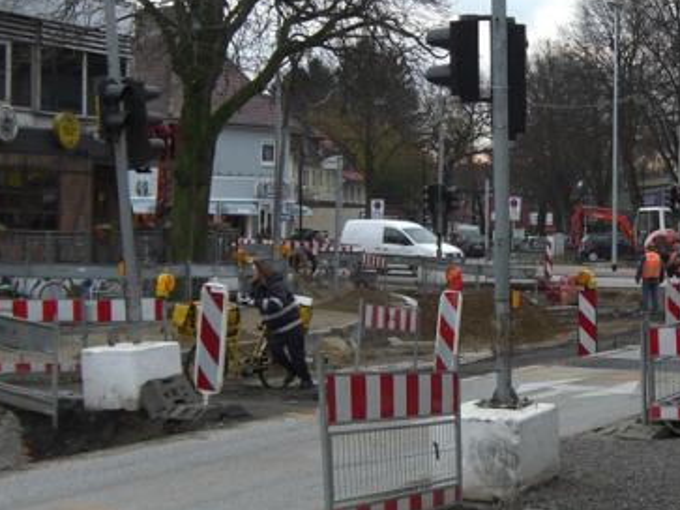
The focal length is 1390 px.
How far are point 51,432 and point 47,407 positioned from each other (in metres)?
0.26

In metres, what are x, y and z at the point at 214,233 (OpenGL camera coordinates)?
(-3.74, 0.65, -42.55)

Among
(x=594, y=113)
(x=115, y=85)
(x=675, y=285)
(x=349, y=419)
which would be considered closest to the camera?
(x=349, y=419)

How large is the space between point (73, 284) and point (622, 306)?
13940 millimetres

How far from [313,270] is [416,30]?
14607 millimetres

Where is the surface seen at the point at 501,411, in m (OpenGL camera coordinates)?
(1.13, -1.10, -9.70)

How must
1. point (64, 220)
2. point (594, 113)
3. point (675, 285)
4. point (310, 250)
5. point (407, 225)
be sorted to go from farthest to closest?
1. point (594, 113)
2. point (407, 225)
3. point (310, 250)
4. point (64, 220)
5. point (675, 285)

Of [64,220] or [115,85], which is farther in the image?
[64,220]

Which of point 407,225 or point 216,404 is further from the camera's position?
point 407,225

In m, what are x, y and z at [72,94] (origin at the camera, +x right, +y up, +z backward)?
(-7.67, 4.62, -41.28)

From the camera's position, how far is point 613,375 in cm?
1960

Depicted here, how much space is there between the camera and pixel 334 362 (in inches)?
853

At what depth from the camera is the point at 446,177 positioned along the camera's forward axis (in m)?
79.7

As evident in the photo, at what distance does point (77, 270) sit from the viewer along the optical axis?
1223 inches

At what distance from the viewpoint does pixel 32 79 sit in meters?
40.0

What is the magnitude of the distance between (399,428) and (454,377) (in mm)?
714

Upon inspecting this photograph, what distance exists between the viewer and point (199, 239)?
3509cm

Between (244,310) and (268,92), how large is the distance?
1301cm

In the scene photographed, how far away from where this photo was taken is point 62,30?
3785 cm

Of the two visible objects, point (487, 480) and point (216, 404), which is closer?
point (487, 480)

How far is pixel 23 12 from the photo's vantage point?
37.0 metres

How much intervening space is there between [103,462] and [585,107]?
6417 centimetres

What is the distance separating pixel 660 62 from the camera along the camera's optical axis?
2494 inches
